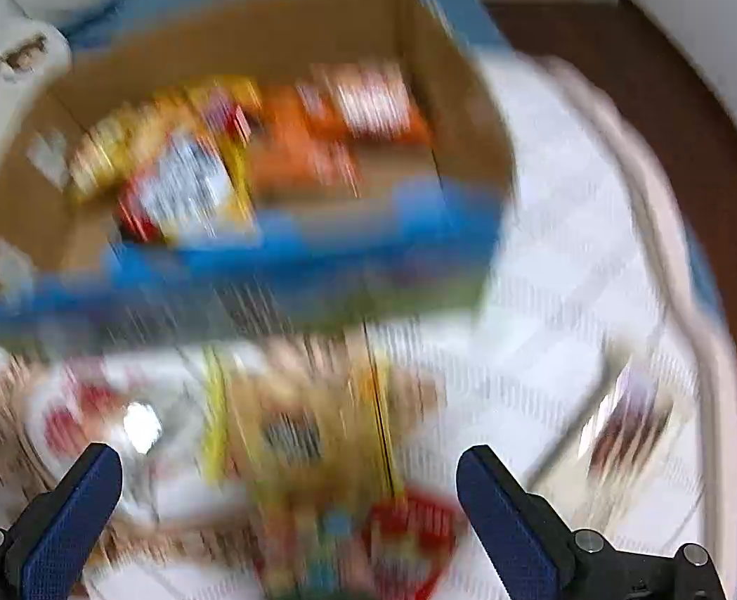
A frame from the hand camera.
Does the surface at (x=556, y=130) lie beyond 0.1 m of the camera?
Yes.
